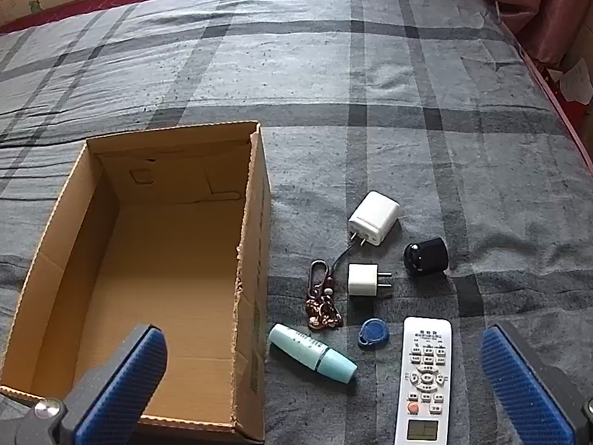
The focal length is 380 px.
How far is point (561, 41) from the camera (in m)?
1.139
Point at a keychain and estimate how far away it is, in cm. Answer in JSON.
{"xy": [323, 296], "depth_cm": 39.0}
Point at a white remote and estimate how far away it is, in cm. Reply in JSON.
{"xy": [423, 386], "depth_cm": 31.6}
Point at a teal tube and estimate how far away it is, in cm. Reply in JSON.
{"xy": [312, 350], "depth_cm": 33.7}
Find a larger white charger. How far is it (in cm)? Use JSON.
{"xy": [374, 217], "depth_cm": 42.9}
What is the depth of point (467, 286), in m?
0.390
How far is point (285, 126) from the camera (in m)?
0.555
